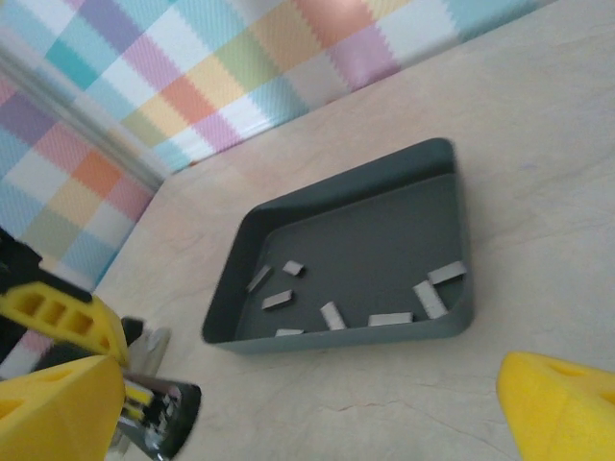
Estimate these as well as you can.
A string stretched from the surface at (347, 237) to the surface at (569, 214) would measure 0.195 m.
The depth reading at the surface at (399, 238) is 0.353 m.
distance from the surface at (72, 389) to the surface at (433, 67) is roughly 0.541 m
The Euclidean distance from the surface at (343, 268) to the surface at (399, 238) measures 0.062 m.
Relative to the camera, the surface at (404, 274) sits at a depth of 0.326 m.
